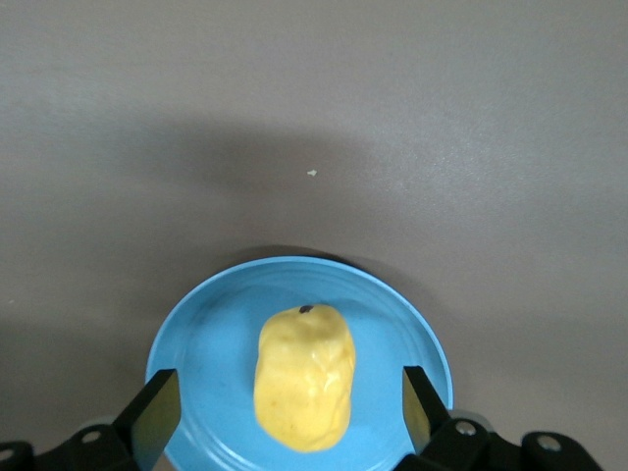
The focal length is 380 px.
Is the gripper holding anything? No, its jaws are open with nothing gripped between them.
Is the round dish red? No, it's blue.
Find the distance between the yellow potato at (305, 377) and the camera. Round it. Estimated at 0.21 meters.
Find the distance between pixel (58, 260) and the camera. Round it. Looks like 0.26 meters.
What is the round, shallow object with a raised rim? A plate.
